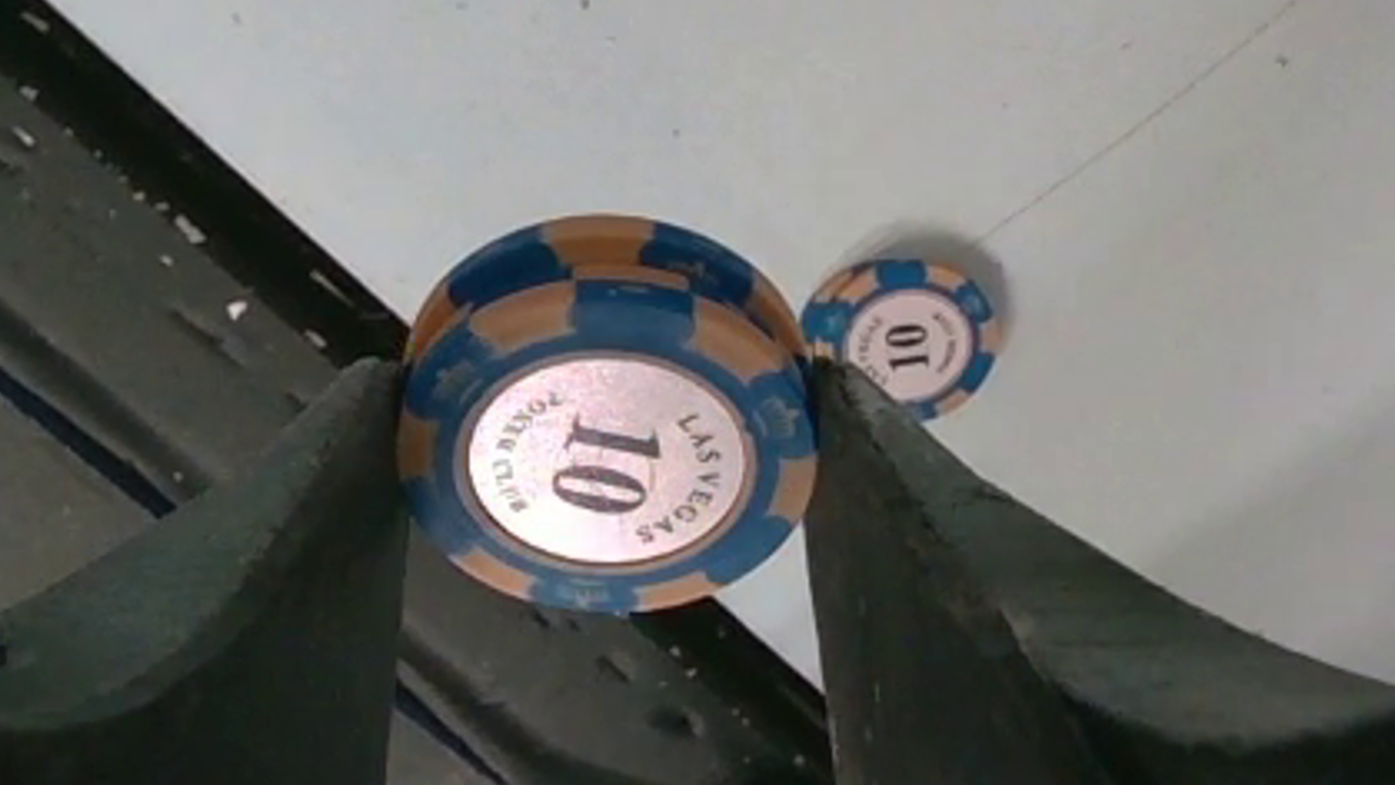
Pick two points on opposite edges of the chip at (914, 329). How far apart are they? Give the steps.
Actual size ≈ 4.3 cm
Edges: (829, 277), (988, 374)
Apparent size = √((988 − 829)² + (374 − 277)²) = 186 px
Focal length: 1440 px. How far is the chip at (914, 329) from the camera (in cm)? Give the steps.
Distance from the camera = focal length × actual size / apparent size = 1440 × 4.3 / 186 = 33.3 cm
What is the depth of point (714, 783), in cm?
37.2
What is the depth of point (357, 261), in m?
0.316
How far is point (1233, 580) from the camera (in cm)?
34.9
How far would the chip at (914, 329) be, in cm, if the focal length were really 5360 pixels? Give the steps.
Distance from the camera = focal length × actual size / apparent size = 5360 × 4.3 / 186 = 123.9 cm
